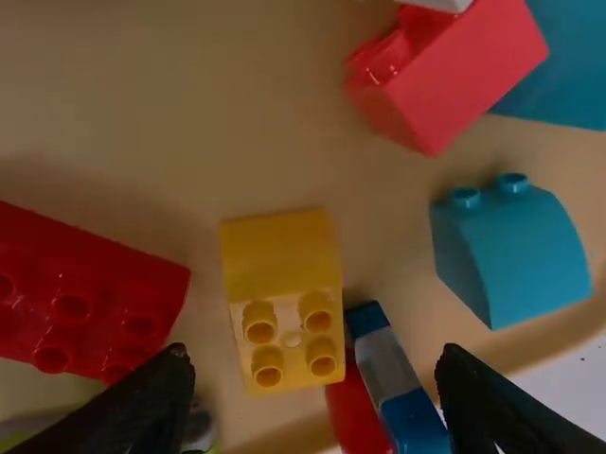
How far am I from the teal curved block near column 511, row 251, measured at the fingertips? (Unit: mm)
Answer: about 64 mm
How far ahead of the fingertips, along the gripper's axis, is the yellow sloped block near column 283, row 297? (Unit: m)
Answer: about 0.011 m
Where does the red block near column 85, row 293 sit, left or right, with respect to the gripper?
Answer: left
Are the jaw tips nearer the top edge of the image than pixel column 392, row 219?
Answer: no
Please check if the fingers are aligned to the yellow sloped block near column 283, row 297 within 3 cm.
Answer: yes
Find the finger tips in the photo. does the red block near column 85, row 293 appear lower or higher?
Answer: higher
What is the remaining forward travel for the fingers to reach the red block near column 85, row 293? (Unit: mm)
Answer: about 5 mm
